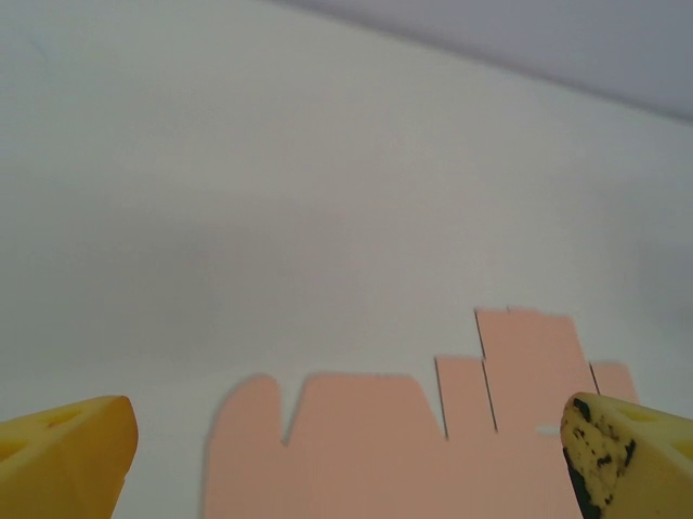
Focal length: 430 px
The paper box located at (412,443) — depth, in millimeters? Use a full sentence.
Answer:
The z-distance from the camera to the paper box located at (412,443) is 252 mm.
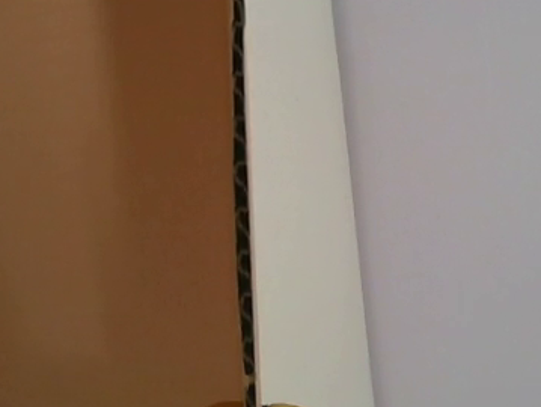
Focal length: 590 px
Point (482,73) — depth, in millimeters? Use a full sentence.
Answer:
The z-distance from the camera to point (482,73) is 472 mm.
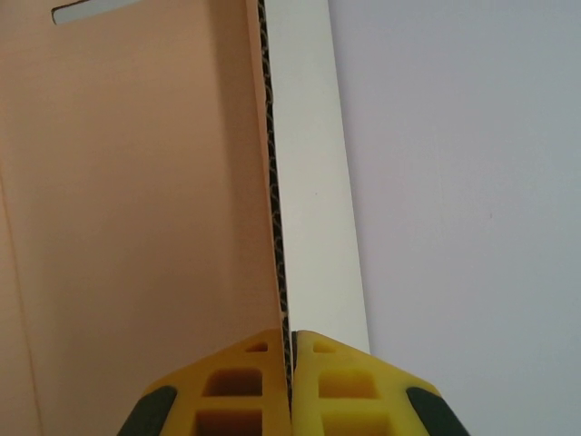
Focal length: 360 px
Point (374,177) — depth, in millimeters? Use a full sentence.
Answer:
The z-distance from the camera to point (374,177) is 498 mm.
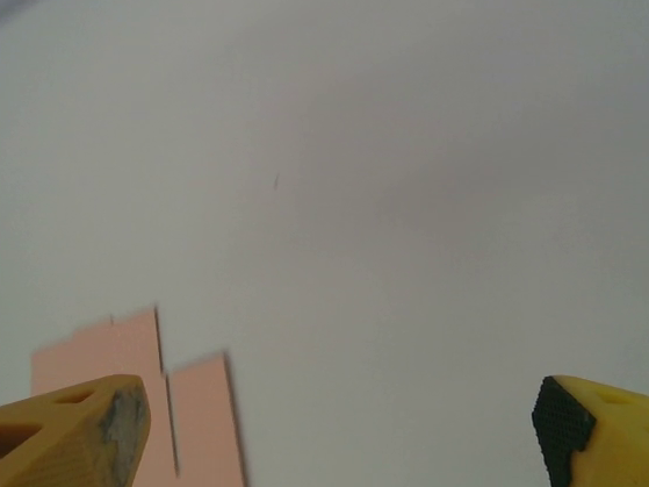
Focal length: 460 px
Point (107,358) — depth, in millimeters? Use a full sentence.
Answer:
The z-distance from the camera to point (107,358) is 267 mm.
